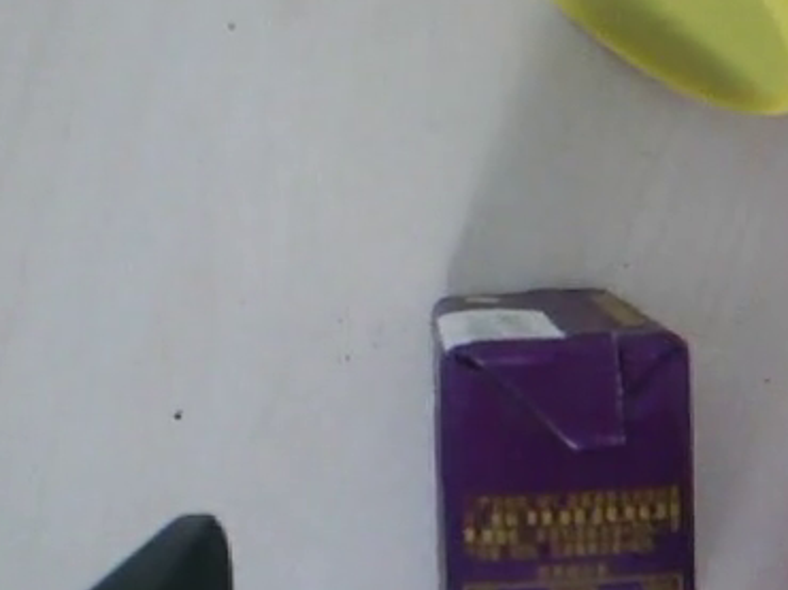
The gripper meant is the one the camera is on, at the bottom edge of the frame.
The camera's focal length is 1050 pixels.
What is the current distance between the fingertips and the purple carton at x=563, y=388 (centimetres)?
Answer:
2.4 centimeters.
